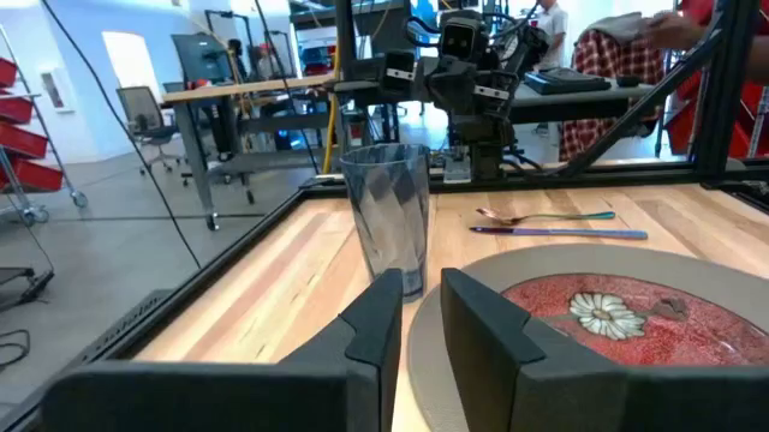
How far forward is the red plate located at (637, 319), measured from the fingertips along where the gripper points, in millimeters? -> 184 mm
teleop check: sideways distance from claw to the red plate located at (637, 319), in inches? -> 7.9 in to the right
